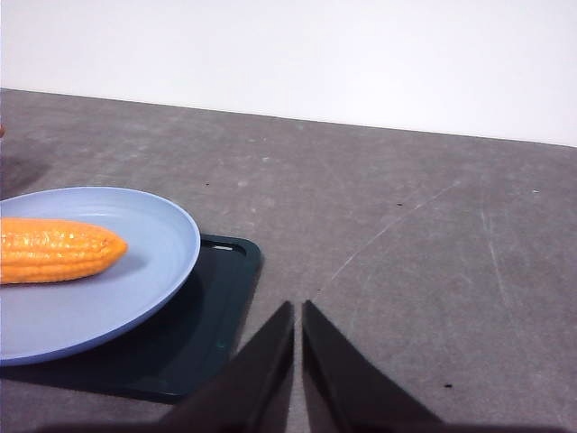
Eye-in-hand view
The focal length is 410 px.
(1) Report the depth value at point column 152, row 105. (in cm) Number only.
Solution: 72.3
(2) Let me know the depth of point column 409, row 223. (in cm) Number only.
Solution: 43.1
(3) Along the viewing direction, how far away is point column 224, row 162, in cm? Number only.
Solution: 53.3
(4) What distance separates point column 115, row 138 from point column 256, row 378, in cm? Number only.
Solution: 57.5
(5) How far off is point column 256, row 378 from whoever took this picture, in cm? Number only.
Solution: 7.8
